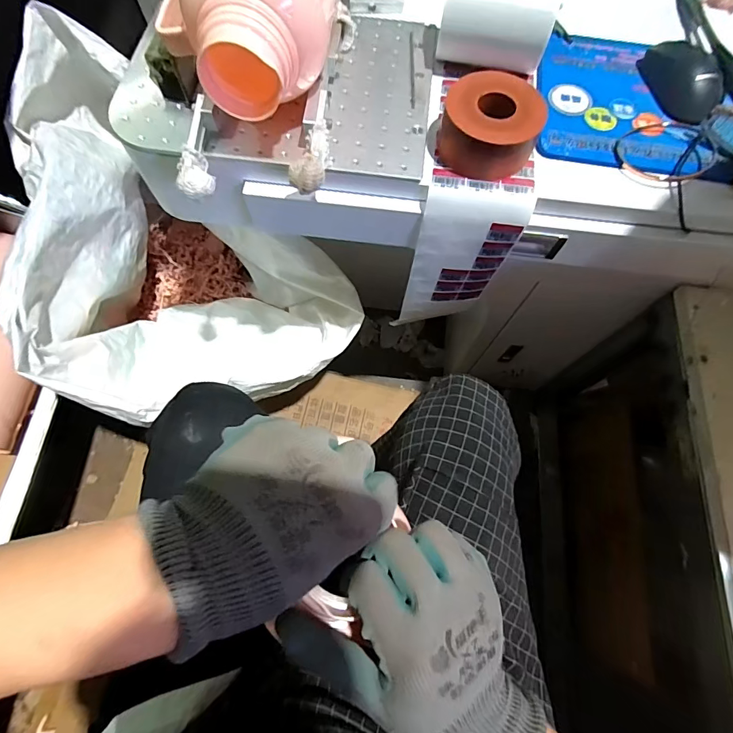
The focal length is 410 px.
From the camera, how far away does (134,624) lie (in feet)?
0.55

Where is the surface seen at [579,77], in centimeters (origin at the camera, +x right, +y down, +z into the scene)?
(25.1, -34.0, 47.9)

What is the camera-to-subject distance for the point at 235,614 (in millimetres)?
182

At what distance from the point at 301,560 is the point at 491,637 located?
133 millimetres

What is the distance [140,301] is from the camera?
101.4cm

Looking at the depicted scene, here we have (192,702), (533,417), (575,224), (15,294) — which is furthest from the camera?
(533,417)

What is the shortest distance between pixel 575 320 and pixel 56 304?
2.912ft

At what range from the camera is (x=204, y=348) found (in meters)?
0.74

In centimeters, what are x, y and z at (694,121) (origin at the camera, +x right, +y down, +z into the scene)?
(36.2, -27.1, 44.8)

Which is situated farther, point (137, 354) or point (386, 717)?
point (137, 354)

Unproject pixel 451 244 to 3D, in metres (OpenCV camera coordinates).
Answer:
(0.098, -0.140, 0.464)

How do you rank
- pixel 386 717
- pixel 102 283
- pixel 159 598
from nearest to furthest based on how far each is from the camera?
1. pixel 159 598
2. pixel 386 717
3. pixel 102 283

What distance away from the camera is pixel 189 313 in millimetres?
783

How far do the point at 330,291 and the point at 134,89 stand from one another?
1.265 ft

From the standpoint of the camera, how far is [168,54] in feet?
1.30

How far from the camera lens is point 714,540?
432 mm

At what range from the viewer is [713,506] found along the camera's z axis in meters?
0.44

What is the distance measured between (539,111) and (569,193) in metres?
0.09

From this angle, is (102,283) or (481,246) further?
(102,283)

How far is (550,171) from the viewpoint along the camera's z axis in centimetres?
42.5

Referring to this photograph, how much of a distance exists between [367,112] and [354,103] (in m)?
0.02

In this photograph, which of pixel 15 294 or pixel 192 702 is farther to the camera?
pixel 15 294

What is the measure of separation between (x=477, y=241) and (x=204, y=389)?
1.143 feet
